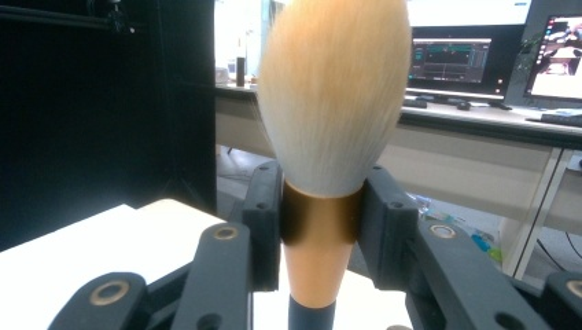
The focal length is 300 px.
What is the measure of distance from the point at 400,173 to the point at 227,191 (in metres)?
1.264

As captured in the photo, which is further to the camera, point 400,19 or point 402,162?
point 402,162

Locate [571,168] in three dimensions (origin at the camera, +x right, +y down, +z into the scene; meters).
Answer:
(1.045, 0.013, 1.104)

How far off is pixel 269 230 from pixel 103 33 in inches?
56.84

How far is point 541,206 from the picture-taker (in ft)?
3.907

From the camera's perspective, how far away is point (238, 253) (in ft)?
0.208

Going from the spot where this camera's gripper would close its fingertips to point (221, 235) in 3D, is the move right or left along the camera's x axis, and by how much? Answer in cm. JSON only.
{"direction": "left", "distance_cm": 2.5}

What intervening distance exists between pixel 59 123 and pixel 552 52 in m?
2.079

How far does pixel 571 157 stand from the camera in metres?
1.091

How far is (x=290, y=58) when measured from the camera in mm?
65

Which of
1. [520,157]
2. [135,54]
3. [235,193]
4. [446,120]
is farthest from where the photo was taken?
[235,193]

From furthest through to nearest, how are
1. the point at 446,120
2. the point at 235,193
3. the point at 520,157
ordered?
the point at 235,193, the point at 520,157, the point at 446,120

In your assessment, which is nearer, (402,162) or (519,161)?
(519,161)

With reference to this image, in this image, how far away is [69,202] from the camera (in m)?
1.228

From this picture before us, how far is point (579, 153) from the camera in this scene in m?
1.072

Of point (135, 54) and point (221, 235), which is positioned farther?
point (135, 54)

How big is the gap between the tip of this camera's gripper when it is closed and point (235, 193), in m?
2.151

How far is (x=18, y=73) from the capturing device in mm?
1008

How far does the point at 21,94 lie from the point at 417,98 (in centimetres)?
173.2

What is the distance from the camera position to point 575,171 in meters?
1.098

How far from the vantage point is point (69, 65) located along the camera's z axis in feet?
3.681

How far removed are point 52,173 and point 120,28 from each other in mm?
631

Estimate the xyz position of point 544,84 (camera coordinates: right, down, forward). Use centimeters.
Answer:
(115.4, -36.6, 134.8)

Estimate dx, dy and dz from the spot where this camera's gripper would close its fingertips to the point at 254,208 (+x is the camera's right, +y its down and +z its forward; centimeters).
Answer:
(-1.8, 0.4, -3.6)

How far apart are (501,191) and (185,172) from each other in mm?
1453

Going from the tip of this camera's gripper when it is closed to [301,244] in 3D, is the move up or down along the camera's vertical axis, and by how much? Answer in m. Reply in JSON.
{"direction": "down", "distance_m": 0.018}

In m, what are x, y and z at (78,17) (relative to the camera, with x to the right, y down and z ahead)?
(-0.787, -0.549, 1.100)
